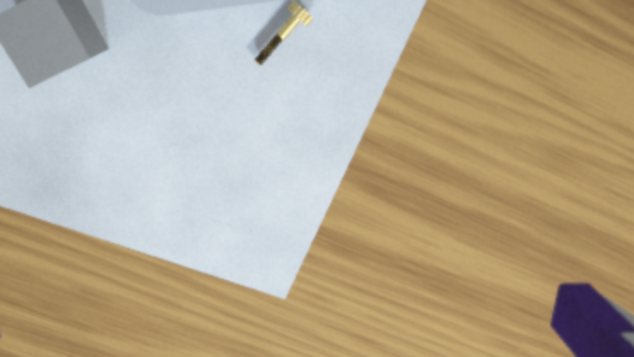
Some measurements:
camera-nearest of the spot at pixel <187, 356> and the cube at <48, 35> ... The cube at <48, 35>
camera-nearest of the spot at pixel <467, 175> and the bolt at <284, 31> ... The bolt at <284, 31>
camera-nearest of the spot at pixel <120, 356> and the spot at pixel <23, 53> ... The spot at pixel <23, 53>
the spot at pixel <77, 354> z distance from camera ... 24.6 centimeters
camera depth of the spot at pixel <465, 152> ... 22.6 centimeters
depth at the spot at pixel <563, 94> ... 22.1 centimeters
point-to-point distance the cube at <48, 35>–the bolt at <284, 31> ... 7.9 centimeters
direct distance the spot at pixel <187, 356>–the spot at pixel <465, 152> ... 15.7 centimeters
